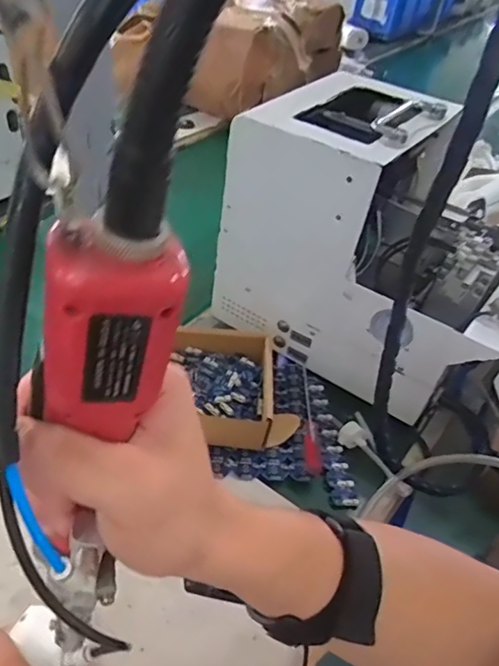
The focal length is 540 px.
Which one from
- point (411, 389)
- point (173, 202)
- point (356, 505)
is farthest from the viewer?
point (173, 202)

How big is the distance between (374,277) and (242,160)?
0.196 metres

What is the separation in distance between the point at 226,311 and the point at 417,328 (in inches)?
9.77

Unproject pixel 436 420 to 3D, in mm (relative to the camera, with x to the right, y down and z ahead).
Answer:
(229, 111, 688)

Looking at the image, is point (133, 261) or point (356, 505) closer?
point (133, 261)

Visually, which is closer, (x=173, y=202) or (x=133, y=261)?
(x=133, y=261)

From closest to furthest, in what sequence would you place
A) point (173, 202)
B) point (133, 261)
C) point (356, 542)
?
1. point (133, 261)
2. point (356, 542)
3. point (173, 202)

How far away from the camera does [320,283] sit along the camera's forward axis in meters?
0.623

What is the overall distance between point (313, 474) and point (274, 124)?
0.354 metres

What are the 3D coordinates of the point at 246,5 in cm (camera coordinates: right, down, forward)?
(-1.5, -75.3, 135.4)

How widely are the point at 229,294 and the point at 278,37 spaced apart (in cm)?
76.8

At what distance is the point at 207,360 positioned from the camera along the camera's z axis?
639 mm

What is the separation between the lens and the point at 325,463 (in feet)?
1.943

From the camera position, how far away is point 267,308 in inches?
26.88

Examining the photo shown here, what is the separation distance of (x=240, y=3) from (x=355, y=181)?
1.026m

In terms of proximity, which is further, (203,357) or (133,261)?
(203,357)

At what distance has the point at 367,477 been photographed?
23.08 inches

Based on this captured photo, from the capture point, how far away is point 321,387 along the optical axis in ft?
2.180

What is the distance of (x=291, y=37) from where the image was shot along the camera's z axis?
4.181 ft

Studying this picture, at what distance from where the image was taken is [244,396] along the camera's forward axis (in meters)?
0.605

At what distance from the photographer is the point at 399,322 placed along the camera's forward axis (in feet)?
1.365

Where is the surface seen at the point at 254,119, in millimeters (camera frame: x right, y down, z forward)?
(2, -208, 565)

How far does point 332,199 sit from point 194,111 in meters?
0.903
